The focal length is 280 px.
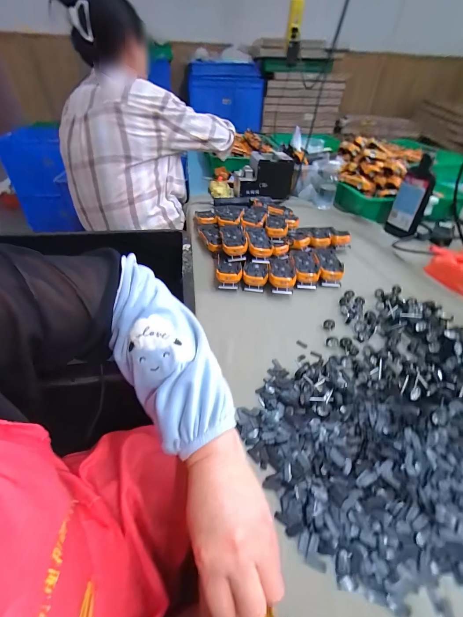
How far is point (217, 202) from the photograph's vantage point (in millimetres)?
931

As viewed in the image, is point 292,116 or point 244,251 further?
point 292,116

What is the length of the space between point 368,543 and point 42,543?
0.28 meters

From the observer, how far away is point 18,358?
227 millimetres

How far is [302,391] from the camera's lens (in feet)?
1.31

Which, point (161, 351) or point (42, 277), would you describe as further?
point (161, 351)

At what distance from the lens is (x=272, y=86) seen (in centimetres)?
190.5

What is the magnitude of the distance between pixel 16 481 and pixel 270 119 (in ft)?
8.34

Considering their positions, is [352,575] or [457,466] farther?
[457,466]

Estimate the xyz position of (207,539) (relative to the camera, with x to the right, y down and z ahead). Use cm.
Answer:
(-1.8, 17.5, 21.5)

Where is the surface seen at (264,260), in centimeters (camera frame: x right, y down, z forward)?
(7.3, -10.5, 62.2)

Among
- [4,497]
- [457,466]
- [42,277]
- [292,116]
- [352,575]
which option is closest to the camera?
[4,497]

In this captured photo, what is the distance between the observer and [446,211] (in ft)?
2.86

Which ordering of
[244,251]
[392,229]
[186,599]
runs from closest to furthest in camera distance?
[186,599]
[244,251]
[392,229]

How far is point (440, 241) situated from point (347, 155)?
0.52 meters

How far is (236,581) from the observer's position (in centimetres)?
20.6

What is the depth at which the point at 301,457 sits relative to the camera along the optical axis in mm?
335

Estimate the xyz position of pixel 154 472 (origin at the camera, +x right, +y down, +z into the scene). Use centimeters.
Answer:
(-11.1, 23.7, 40.8)

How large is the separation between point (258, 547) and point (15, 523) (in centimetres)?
16.9

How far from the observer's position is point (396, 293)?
594 millimetres

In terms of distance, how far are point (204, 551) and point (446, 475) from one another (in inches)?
11.11

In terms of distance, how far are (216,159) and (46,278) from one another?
1.08 m

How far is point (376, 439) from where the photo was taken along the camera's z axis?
0.35 m
